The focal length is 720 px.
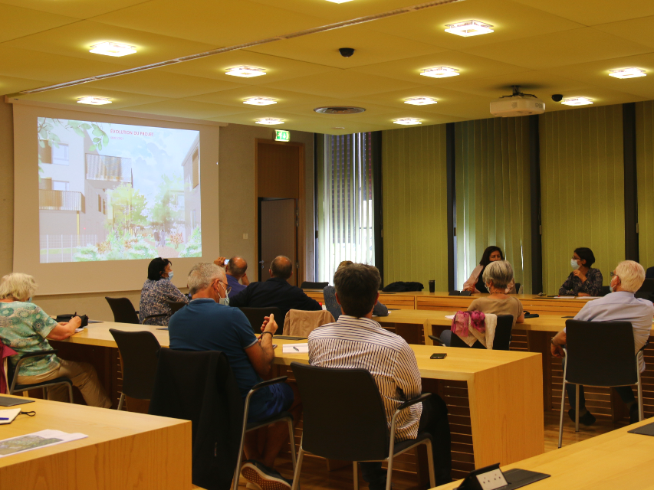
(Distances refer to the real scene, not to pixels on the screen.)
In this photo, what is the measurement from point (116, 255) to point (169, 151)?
161 centimetres

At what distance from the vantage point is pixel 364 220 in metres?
11.4

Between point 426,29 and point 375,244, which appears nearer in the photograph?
point 426,29

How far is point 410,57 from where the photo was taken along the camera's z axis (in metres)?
5.94

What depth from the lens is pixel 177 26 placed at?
197 inches

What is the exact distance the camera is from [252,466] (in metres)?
3.50

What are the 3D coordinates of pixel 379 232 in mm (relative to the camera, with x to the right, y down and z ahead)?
(820, -196, 11174)

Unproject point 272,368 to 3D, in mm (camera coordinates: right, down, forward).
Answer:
(-306, 698, 4077)

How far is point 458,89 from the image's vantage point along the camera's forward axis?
7330 mm

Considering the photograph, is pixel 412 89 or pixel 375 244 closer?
pixel 412 89

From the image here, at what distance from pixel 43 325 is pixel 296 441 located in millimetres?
1777

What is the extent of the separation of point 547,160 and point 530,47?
13.5ft

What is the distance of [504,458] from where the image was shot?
10.7ft

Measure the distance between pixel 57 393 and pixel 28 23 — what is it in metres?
2.58

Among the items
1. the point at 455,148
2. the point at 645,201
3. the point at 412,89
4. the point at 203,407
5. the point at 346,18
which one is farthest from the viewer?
the point at 455,148

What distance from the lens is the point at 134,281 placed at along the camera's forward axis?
972cm

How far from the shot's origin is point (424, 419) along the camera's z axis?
3.19 meters

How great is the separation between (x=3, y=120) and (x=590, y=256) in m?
6.72

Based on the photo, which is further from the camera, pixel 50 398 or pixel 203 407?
pixel 50 398

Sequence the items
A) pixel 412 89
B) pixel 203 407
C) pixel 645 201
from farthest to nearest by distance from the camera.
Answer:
pixel 645 201, pixel 412 89, pixel 203 407

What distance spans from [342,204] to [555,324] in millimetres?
6846

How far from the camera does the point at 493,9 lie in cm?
464

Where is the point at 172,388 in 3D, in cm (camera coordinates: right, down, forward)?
(-71, 67, 337)
